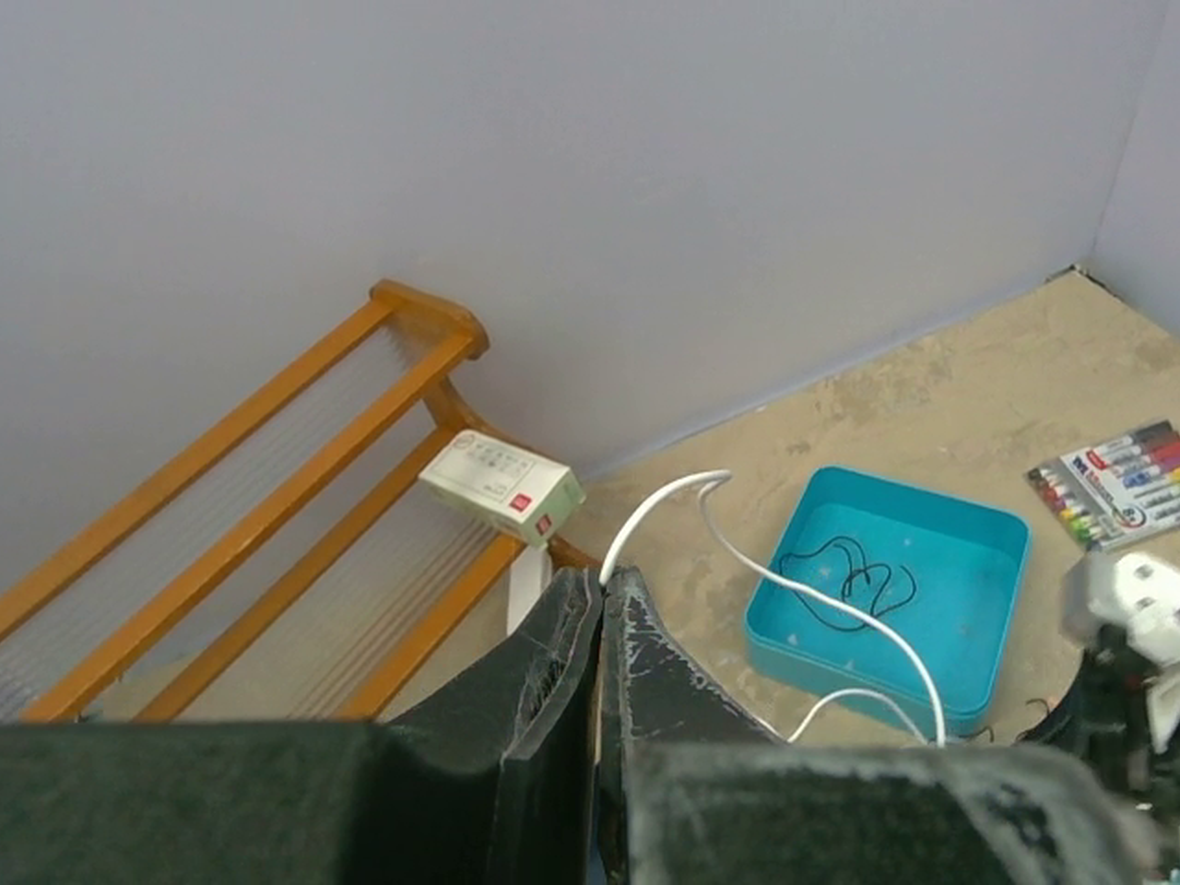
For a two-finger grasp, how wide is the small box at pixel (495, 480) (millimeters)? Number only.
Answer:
60
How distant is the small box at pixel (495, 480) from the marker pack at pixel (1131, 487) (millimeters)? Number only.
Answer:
543
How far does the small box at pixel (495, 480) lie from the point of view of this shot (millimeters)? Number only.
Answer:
569
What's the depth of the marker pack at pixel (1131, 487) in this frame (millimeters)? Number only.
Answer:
685
